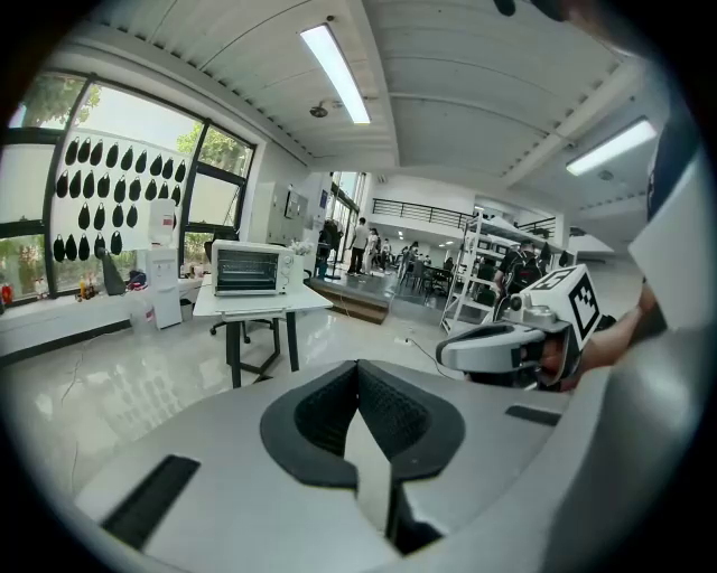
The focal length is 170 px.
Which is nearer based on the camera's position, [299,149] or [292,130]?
[292,130]

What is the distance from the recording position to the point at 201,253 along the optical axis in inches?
80.45

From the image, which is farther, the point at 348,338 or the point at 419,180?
the point at 419,180

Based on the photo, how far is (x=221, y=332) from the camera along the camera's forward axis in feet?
4.95

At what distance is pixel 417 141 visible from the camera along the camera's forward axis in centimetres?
200.8

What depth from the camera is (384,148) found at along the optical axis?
243.1 cm

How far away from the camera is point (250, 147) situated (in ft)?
6.91

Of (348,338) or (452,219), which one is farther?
(452,219)

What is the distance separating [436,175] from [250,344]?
11.944ft

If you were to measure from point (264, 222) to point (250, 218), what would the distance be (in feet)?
1.16

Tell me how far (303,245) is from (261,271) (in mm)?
306

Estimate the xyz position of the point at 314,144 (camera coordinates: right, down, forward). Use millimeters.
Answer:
(-808, -2607, 2632)

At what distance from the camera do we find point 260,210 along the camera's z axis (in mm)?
2237

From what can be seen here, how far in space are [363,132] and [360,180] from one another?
280.1cm

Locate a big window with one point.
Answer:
[113,197]

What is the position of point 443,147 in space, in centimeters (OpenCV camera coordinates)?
(129.0, -203.2, 197.1)

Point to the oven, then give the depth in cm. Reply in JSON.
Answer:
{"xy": [252, 269], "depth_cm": 83.6}

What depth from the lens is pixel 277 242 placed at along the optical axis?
2.47 meters

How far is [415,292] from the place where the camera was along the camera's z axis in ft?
13.16
